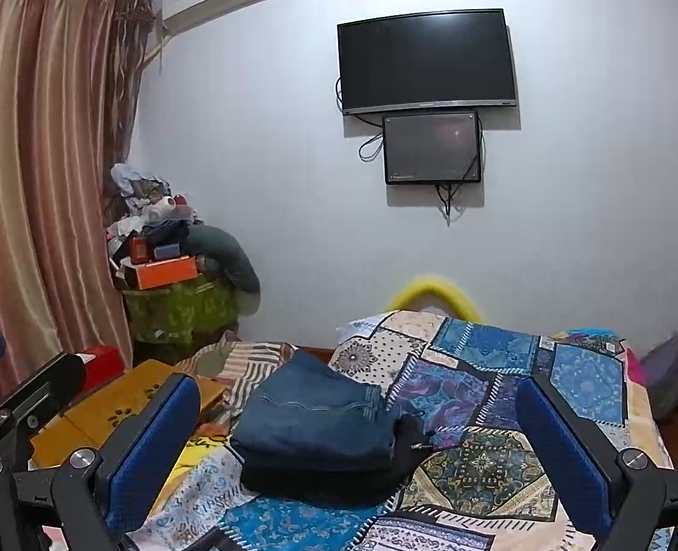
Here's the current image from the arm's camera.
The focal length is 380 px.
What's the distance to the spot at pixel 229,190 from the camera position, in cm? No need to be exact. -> 183 centimetres
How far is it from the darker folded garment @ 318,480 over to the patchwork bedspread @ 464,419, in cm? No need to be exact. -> 26 centimetres
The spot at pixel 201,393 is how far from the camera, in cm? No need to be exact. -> 88 centimetres
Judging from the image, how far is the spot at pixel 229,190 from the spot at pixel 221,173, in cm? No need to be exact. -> 10 centimetres
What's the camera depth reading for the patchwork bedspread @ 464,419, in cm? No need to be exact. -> 58 centimetres
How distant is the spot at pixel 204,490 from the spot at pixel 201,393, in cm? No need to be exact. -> 41 centimetres
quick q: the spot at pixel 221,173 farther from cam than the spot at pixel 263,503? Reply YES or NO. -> YES
